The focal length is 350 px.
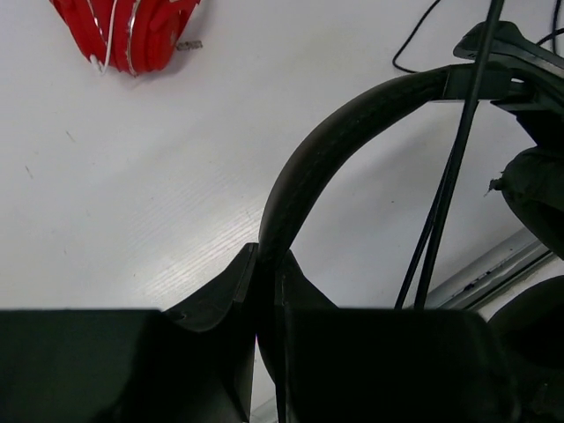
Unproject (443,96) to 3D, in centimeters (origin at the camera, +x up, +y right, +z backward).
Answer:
(3.8, 5.1, -10.9)

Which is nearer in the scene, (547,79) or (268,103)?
(547,79)

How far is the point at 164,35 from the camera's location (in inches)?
13.53

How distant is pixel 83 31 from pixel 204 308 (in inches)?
14.42

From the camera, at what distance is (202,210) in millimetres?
391

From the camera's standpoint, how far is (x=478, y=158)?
0.379 meters

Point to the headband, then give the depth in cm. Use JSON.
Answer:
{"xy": [300, 167], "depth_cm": 11.0}

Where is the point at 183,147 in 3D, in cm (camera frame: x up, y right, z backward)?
(7.6, -11.2, -39.3)

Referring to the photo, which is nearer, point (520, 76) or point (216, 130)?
point (520, 76)

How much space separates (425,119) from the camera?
38.3 centimetres

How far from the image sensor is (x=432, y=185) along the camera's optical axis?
38.1 centimetres

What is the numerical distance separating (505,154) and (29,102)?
1.796 ft

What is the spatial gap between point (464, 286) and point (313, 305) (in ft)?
1.176

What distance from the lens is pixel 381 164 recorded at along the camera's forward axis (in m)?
0.384

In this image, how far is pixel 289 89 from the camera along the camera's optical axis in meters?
0.390

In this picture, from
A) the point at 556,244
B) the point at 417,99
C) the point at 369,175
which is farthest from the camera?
the point at 369,175

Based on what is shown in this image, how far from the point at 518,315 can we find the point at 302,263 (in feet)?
0.787

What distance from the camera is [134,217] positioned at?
0.394m
